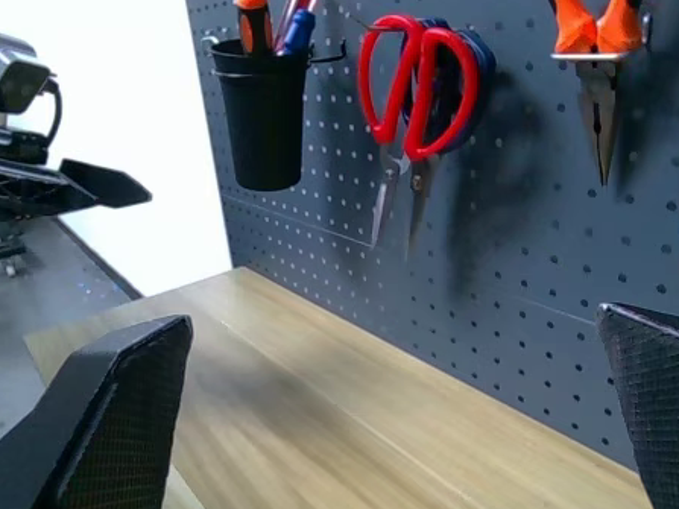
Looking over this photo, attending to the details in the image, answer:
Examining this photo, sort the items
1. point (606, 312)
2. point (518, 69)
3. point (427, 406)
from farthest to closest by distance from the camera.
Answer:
point (427, 406) → point (518, 69) → point (606, 312)

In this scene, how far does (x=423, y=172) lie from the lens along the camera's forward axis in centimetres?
42.1

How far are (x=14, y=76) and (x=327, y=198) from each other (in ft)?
0.986

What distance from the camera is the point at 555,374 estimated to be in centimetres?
42.2

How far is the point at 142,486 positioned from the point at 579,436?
1.335ft

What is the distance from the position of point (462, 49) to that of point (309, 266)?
1.202ft

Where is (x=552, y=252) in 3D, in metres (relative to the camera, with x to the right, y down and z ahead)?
(0.138, -0.001, 0.389)

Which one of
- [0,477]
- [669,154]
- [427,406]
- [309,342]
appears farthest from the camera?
[309,342]

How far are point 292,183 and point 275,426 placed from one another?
0.215 m

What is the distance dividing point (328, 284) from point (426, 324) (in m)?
0.157

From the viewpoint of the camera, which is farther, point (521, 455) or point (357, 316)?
point (357, 316)

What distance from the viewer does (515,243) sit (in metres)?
0.414

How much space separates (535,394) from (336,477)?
6.33 inches

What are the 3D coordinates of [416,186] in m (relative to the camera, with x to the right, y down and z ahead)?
(0.055, -0.048, 0.431)

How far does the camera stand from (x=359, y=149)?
53.9cm

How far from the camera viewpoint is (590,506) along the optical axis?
362mm

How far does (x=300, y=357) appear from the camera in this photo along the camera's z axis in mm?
577

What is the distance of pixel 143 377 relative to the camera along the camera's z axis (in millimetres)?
80

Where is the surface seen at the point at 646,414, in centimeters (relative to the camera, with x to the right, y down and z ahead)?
(4.6, 2.4, 8.8)

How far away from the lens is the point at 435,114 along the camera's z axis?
0.398 m

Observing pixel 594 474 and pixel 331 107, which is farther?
pixel 331 107

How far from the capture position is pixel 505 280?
434 mm
